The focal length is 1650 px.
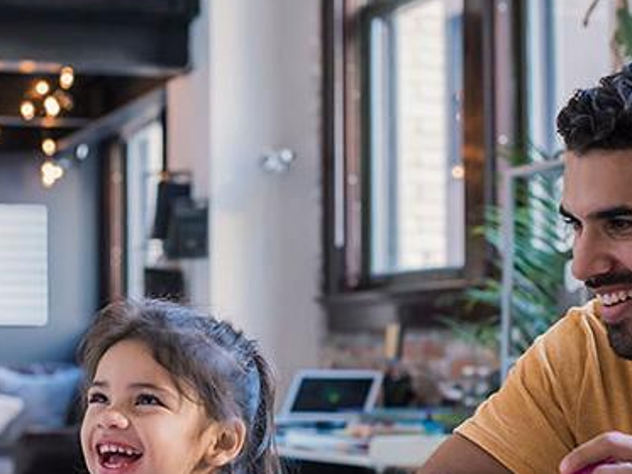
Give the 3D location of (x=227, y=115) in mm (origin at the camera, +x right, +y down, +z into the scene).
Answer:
(-426, -585, 7981)

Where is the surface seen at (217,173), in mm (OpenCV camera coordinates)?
(-473, -306, 7952)

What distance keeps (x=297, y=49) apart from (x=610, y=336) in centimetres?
615

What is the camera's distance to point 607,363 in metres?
2.16

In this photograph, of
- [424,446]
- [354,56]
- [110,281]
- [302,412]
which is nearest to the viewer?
[424,446]

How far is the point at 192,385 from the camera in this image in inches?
84.4

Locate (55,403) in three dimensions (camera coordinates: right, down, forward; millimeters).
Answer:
(-1577, 1009, 9932)

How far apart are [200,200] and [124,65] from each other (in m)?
0.79

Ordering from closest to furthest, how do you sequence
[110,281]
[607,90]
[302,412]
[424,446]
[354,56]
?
[607,90]
[424,446]
[302,412]
[354,56]
[110,281]

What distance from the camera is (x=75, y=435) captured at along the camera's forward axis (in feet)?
25.6

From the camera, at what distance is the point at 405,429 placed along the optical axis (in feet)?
18.7

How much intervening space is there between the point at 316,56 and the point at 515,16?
1804 mm

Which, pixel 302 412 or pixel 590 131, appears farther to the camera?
pixel 302 412

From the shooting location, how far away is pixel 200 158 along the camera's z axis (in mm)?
8090

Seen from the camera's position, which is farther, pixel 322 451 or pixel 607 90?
pixel 322 451

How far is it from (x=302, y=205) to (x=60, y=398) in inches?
106

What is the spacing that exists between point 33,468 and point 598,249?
20.2 ft

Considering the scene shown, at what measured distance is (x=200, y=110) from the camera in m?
8.12

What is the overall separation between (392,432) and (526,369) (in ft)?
11.3

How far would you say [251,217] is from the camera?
7.97 meters

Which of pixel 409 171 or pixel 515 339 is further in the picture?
pixel 409 171

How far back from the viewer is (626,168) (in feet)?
6.78

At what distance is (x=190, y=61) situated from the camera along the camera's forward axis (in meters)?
8.27
